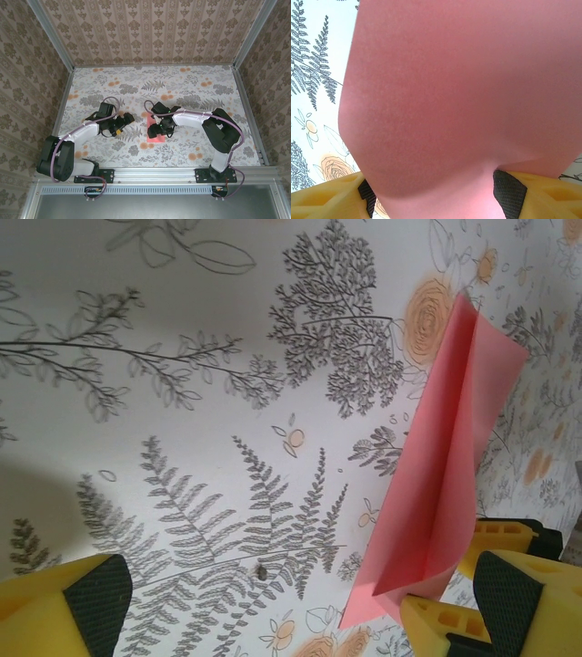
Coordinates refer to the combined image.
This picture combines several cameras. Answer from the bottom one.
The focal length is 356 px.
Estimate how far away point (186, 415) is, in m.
0.109
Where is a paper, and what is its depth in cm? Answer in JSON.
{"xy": [446, 456], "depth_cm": 22.1}
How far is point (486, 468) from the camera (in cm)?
27.5
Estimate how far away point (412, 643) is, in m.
0.192
